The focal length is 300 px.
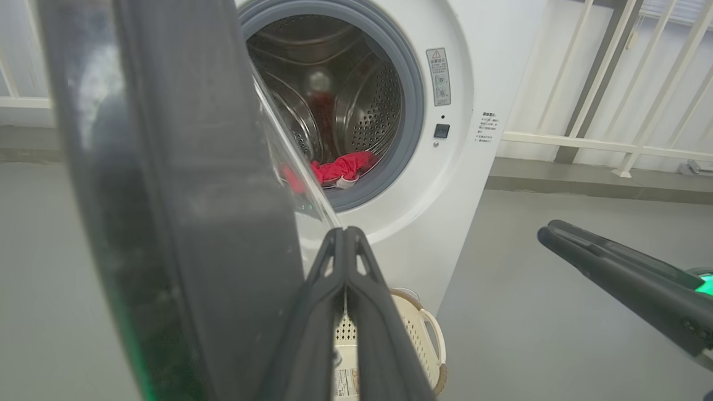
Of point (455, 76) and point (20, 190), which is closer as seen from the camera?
point (455, 76)

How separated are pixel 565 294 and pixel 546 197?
707mm

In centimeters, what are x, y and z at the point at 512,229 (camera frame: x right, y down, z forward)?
(59.0, 11.0, 115.3)

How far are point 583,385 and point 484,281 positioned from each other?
1.056 ft

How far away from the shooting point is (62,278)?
0.710m

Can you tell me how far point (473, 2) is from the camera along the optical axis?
0.386 m

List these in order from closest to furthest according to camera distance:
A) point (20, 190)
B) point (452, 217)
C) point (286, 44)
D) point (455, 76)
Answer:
point (455, 76) < point (452, 217) < point (286, 44) < point (20, 190)

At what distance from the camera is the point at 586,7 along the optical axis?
1220 millimetres

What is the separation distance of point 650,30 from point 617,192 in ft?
2.420

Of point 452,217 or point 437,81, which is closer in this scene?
point 437,81

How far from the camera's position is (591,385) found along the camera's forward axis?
62.2cm

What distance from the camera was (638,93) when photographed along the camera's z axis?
56.04 inches

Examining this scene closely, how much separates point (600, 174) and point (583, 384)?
52.93 inches

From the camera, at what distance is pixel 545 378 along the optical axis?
0.628 metres

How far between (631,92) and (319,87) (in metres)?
1.536

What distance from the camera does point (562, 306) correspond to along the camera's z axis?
82.0cm

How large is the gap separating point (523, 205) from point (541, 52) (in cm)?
68.4

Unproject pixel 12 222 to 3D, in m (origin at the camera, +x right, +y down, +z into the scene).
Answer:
(-1.108, 0.069, 0.872)

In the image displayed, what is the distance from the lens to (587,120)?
1.509m

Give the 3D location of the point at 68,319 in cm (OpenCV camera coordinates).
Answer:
(-64.4, 26.6, 61.7)

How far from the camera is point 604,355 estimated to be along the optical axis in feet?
2.268

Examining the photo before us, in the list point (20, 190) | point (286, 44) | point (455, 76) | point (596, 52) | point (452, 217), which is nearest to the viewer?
point (455, 76)

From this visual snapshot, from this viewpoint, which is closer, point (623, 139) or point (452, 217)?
point (452, 217)
